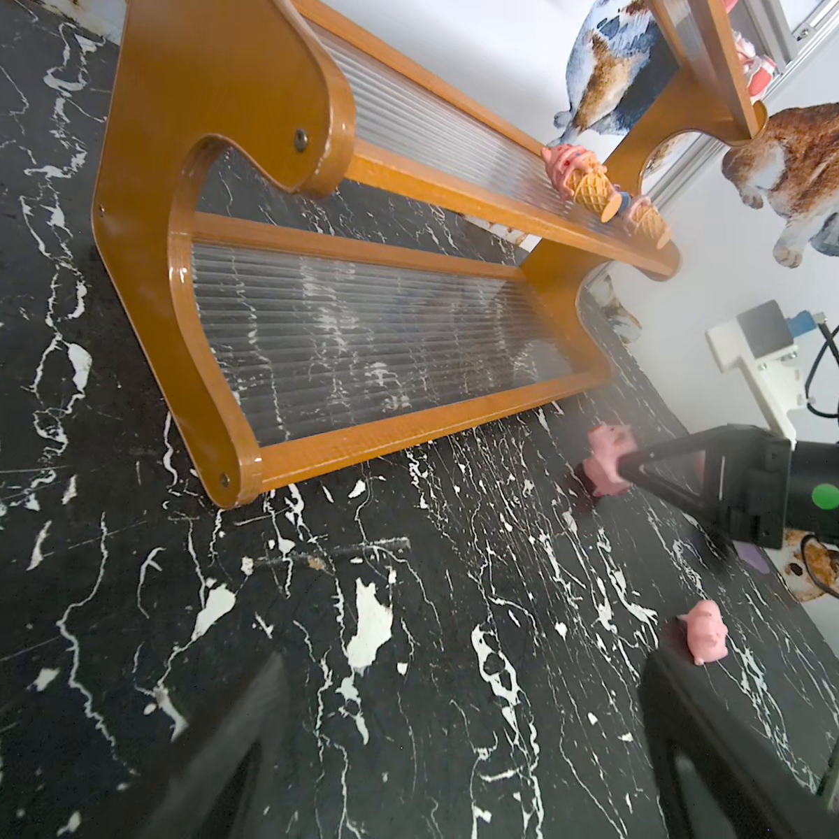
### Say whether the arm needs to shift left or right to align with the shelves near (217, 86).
left

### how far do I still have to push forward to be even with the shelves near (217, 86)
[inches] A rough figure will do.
Close to 6 in.

